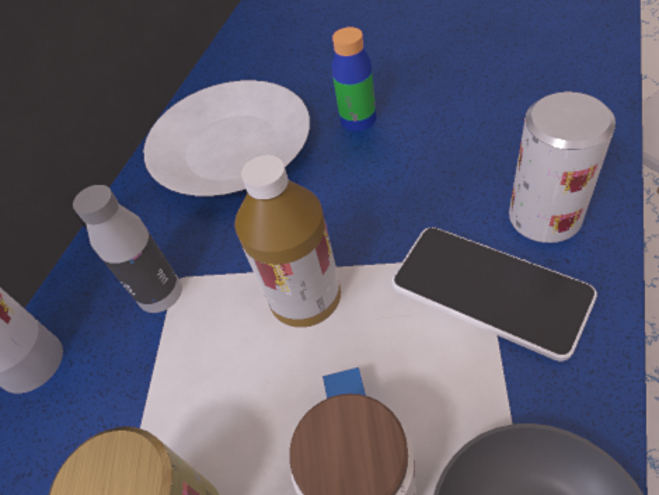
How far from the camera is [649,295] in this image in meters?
1.403

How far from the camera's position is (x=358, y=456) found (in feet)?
1.041

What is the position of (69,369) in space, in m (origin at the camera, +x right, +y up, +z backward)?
(-0.233, -0.110, -0.499)

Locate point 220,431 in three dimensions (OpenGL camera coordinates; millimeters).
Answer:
(-87, -147, -440)

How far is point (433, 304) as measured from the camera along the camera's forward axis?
475mm

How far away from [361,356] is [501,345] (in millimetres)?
116

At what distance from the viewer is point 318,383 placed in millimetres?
453

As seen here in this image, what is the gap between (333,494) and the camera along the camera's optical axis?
306 mm

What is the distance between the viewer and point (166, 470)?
317mm

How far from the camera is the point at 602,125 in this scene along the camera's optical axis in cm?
41.8

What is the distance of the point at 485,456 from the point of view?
37.9cm

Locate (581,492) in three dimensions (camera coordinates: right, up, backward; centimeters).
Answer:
(17.0, -16.6, -36.6)

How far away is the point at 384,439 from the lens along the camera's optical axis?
1.053ft
